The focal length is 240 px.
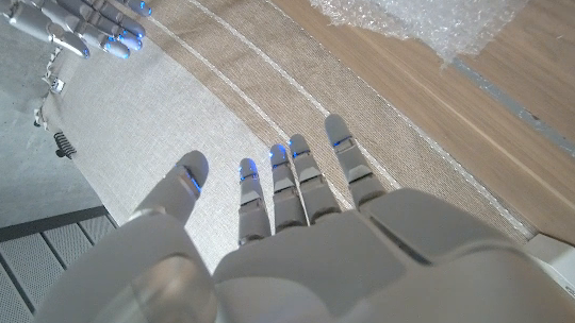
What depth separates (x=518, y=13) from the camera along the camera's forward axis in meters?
0.193

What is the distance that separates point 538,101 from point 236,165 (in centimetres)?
55.7

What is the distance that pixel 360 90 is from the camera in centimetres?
57.9

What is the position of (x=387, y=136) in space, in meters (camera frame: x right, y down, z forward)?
(0.221, -0.051, 0.568)

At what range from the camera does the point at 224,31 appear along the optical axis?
2.162ft

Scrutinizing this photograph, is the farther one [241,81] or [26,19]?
[241,81]

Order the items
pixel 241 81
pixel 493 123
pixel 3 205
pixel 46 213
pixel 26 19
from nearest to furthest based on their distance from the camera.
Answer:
pixel 26 19
pixel 493 123
pixel 241 81
pixel 3 205
pixel 46 213

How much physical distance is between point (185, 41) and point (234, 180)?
1.337ft

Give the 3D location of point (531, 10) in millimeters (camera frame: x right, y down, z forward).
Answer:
(165, -95, 185)

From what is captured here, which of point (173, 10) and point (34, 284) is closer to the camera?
point (173, 10)

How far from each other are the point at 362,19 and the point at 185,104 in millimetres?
542

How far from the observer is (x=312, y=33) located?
577 millimetres

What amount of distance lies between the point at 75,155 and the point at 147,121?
356 millimetres

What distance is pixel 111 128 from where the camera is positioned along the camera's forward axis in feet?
2.480

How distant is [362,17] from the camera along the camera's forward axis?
0.330 meters

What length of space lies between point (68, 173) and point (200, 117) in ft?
3.420

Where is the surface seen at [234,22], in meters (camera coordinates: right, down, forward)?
(-0.149, -0.350, 0.652)

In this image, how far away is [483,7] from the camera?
20.7cm

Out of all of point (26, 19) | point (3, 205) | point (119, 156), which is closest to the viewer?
point (26, 19)

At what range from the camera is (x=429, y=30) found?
26.5 cm

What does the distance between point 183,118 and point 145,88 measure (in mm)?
175

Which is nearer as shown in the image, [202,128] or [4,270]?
[202,128]

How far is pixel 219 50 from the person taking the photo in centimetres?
66.5
